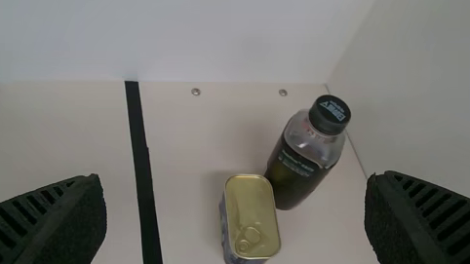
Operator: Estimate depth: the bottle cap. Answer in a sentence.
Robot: The distance between the lens and the bottle cap is 376 mm.
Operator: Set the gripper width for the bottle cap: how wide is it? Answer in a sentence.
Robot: Width-wise, the bottle cap comes in at 38 mm.
